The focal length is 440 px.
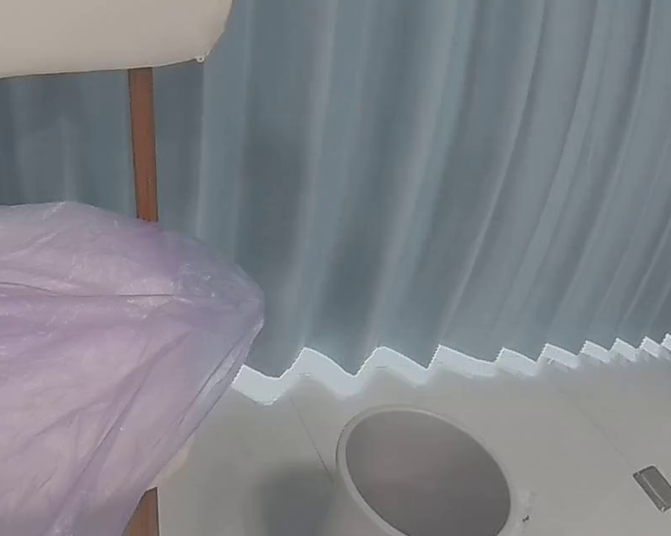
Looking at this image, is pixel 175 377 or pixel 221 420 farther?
pixel 221 420

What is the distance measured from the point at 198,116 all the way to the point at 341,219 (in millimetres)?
376

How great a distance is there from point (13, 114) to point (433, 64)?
0.668 meters

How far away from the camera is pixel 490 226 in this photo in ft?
3.566

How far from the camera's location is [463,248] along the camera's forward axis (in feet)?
3.264

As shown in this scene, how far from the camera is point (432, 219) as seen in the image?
3.308 ft

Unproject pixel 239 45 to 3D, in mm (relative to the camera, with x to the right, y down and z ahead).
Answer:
(-126, -354, 669)

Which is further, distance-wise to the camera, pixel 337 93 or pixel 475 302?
pixel 475 302

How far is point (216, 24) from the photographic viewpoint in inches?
14.30

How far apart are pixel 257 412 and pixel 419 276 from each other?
1.574ft

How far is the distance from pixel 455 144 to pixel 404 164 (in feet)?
0.609

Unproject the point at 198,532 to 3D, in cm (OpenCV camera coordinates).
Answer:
(-18.6, 40.5, 57.3)

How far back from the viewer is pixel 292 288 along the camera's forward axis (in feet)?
2.703

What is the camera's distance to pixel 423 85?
762mm

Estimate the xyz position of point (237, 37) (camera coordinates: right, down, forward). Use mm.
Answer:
(-127, -363, 659)

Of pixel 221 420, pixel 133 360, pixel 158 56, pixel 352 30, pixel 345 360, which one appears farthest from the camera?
pixel 345 360

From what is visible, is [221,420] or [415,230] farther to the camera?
[415,230]

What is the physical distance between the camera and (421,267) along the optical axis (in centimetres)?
105.1

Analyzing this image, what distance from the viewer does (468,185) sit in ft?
3.128

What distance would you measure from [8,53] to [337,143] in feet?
1.751

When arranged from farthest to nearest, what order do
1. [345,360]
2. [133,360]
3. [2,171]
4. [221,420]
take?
[345,360], [221,420], [2,171], [133,360]

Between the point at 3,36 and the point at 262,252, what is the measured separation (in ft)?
1.824

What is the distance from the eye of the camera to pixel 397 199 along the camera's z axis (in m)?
0.842
